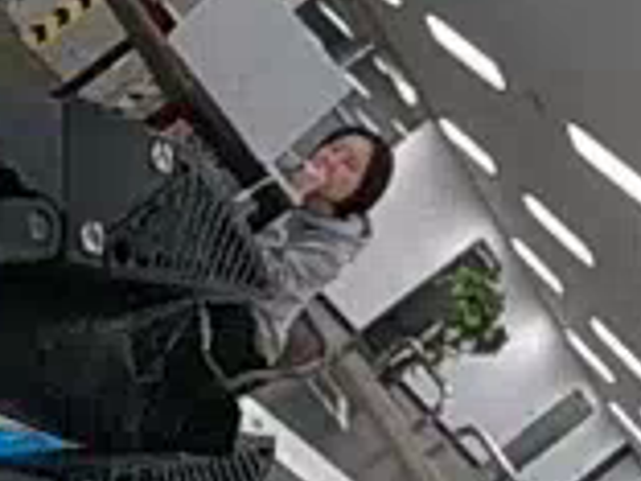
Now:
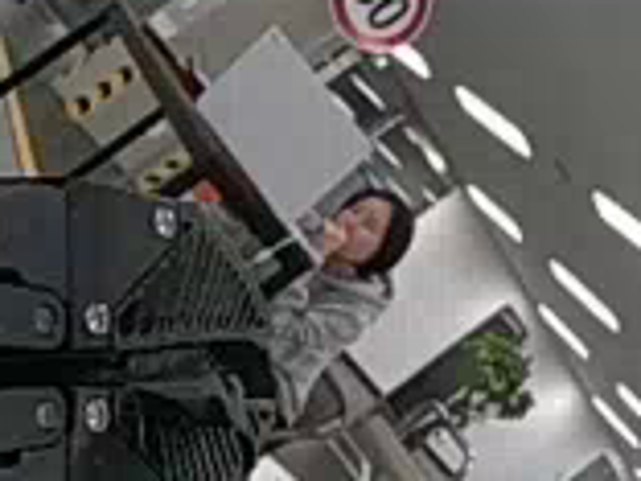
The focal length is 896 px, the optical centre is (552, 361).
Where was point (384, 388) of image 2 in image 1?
[357, 323]
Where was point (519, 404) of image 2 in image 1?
[494, 340]
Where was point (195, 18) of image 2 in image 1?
out of view
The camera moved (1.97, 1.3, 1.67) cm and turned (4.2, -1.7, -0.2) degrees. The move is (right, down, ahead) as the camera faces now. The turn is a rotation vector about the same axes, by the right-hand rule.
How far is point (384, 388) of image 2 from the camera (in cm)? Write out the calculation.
In image 1: (357, 323)
Lens distortion: small
Corrected for the turn = (357, 323) rotated by (-4.2, 1.7, 0.2) degrees = (385, 388)
Disparity in x = 385 - 384 = 1 px, too small to triangulate
Depth by eye ≈ 821.0 cm
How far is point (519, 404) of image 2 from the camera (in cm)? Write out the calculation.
In image 1: (494, 340)
Lens distortion: small
Corrected for the turn = (494, 340) rotated by (-4.2, 1.7, 0.2) degrees = (521, 406)
Disparity in x = 521 - 519 = 2 px, too small to triangulate
Depth by eye ≈ 822.8 cm
